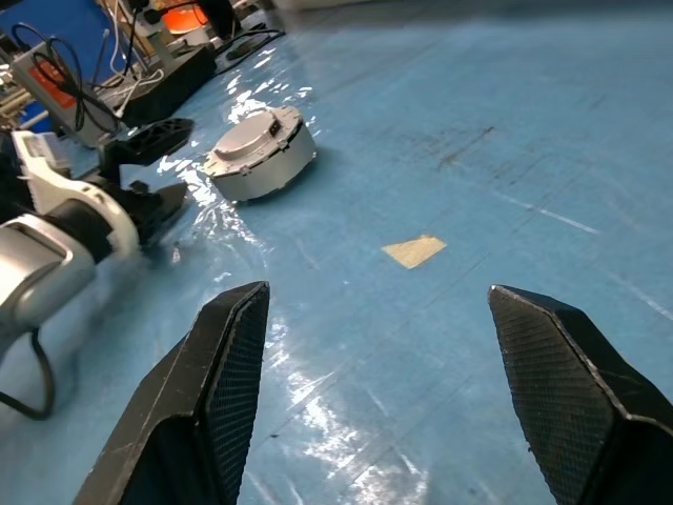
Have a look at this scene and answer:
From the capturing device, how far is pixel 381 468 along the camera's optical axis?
152 millimetres

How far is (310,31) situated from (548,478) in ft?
2.50

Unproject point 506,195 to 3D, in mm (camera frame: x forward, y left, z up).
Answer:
(229, -97, 34)

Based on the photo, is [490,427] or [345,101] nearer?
[490,427]

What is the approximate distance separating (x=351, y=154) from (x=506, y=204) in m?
0.15

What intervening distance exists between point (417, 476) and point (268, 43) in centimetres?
79.9

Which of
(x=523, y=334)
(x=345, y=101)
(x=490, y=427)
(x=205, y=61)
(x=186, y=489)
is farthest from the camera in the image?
(x=205, y=61)

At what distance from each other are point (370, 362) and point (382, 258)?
67 millimetres

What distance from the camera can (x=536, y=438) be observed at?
82 millimetres

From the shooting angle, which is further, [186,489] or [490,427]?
[490,427]

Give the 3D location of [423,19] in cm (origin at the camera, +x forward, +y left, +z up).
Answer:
(51.2, -11.6, 29.6)

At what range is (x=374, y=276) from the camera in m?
0.23

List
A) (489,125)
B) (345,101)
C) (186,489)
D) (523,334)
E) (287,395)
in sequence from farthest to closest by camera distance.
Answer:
1. (345,101)
2. (489,125)
3. (287,395)
4. (523,334)
5. (186,489)

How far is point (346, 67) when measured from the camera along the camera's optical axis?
1.621 ft

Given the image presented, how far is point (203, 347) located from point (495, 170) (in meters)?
0.22

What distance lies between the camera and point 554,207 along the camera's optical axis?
0.21 m

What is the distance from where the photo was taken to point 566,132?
0.25 metres

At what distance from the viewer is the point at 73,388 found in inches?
10.58

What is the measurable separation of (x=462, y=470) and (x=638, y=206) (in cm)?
14.3

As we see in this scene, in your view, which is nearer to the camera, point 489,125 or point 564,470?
point 564,470

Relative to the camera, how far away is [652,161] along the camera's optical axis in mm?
202

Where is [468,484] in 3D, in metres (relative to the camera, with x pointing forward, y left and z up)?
(0.137, -0.046, -0.075)

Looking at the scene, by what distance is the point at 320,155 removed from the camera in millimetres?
360
